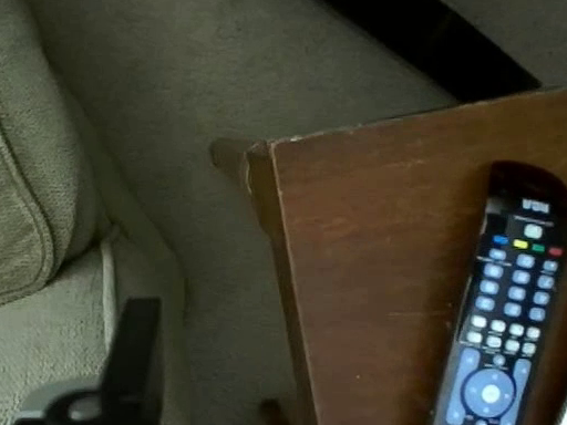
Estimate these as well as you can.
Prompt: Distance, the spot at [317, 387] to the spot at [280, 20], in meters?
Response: 0.658 meters

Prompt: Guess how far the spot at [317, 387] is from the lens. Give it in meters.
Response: 0.441 meters

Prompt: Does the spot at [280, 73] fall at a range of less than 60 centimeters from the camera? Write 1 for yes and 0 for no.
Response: 0

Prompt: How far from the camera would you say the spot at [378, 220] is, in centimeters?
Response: 43.4 centimeters

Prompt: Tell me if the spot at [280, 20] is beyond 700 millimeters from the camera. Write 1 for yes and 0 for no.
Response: 1

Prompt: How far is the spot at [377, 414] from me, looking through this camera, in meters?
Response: 0.448 meters

